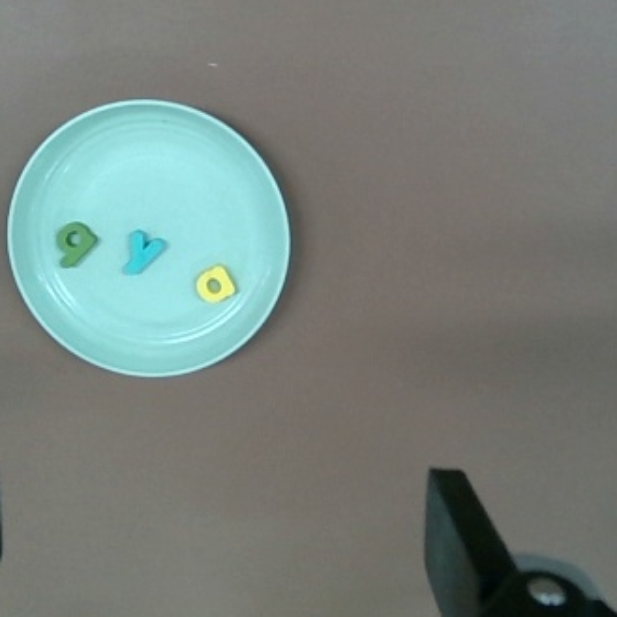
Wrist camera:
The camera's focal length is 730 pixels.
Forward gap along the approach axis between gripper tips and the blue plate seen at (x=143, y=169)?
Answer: Approx. 36.2 cm.
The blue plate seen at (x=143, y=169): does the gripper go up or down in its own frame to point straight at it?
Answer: Up.
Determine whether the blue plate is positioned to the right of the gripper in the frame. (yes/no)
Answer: No.
